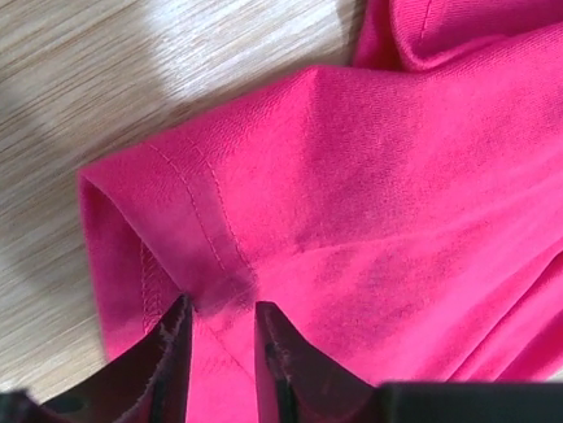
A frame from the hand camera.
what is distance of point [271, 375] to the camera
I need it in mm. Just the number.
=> 102
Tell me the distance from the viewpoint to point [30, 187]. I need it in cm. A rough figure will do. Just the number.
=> 11
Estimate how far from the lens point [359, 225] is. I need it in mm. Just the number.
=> 137
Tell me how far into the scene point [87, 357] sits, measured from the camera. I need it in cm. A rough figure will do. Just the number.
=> 14
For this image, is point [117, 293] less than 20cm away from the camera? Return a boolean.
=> true
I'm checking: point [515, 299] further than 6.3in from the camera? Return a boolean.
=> true
